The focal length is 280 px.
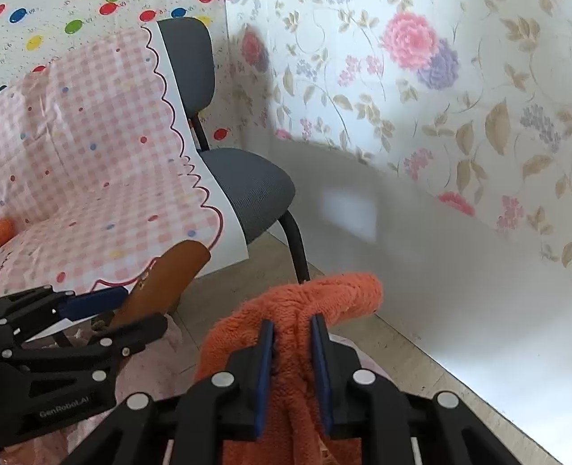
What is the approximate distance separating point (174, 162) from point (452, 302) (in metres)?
0.660

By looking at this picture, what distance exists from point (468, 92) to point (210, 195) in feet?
1.364

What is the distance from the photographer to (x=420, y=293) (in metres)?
0.563

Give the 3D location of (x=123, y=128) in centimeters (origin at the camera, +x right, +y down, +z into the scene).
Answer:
(-35.0, -23.4, 49.3)

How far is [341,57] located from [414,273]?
1.608ft

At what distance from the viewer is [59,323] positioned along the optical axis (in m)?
0.228

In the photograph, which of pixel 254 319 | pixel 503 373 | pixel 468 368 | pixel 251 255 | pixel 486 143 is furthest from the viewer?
pixel 251 255

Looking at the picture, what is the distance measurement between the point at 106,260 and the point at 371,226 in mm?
537

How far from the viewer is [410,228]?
0.526 m

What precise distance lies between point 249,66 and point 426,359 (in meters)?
0.973

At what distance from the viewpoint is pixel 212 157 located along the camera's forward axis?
1.661 feet

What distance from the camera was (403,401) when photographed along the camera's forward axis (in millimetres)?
61

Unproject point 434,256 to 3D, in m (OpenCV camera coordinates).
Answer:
(0.299, 0.042, 0.497)

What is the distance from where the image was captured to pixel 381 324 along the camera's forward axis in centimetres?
70.9

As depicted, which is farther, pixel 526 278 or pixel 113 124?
pixel 113 124

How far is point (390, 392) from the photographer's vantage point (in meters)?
0.064

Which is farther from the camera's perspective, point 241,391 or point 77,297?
point 77,297

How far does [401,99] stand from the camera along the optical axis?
1.376 feet

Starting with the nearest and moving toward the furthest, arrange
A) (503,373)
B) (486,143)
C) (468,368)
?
(486,143) → (503,373) → (468,368)

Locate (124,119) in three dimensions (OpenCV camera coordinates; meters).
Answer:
(-0.347, -0.253, 0.485)

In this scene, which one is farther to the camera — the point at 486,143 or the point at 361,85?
the point at 361,85

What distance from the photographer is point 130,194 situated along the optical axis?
433 millimetres

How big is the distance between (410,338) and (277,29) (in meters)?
0.880
